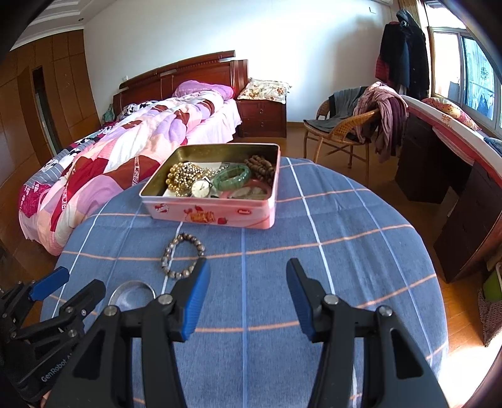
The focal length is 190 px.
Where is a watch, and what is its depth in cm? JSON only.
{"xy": [201, 189], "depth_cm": 29.2}
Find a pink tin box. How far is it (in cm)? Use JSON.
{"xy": [216, 211], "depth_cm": 24.2}
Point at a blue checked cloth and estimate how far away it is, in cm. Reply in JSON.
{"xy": [248, 353], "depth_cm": 13.8}
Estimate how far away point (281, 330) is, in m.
0.151
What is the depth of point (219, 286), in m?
0.193
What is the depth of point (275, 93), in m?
1.694
